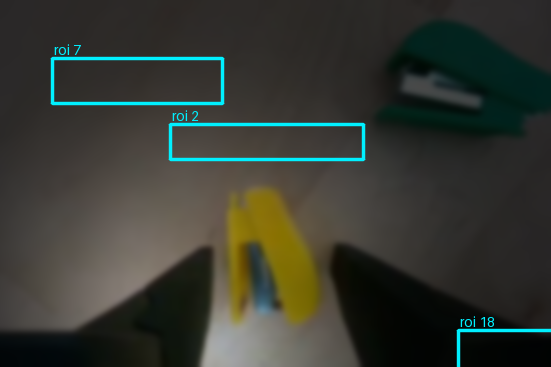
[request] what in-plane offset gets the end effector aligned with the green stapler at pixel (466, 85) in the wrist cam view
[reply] 4.9 cm right, 5.1 cm up
